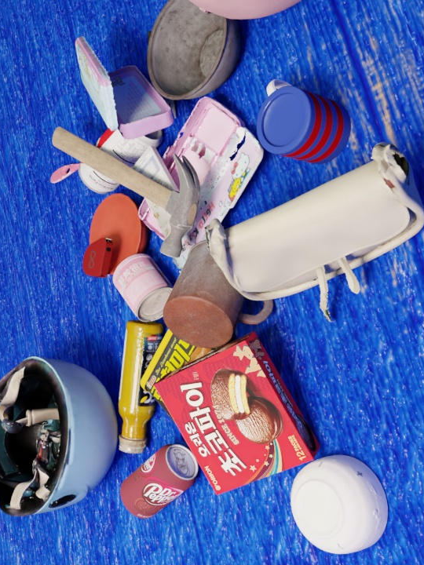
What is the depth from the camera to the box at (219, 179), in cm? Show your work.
Opposite edges: (235, 115), (159, 235)
Actual size across the line of sight ≈ 18.9 cm
Apparent size = √((235 − 159)² + (235 − 115)²) = 142 px
Focal length ≈ 720 px
Depth = focal length × actual size ÷ apparent size = 720 × 18.9 ÷ 142 = 95.8 cm
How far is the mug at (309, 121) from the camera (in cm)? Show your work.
Opposite edges: (259, 111), (348, 139)
Actual size across the line of sight ≈ 10.7 cm
Apparent size = √((348 − 259)² + (139 − 111)²) = 93 px
Depth = focal length × actual size ÷ apparent size = 720 × 10.7 ÷ 93 = 82.8 cm
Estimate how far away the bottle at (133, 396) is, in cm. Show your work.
Opposite edges: (144, 322), (133, 453)
Actual size across the line of sight ≈ 18.8 cm
Apparent size = √((144 − 133)² + (453 − 322)²) = 131 px
Depth = focal length × actual size ÷ apparent size = 720 × 18.8 ÷ 131 = 103.3 cm
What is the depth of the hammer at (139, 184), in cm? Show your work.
Opposite edges: (55, 129), (180, 253)
Actual size across the line of sight ≈ 24.6 cm
Apparent size = √((180 − 55)² + (253 − 129)²) = 176 px
Depth = focal length × actual size ÷ apparent size = 720 × 24.6 ÷ 176 = 100.6 cm
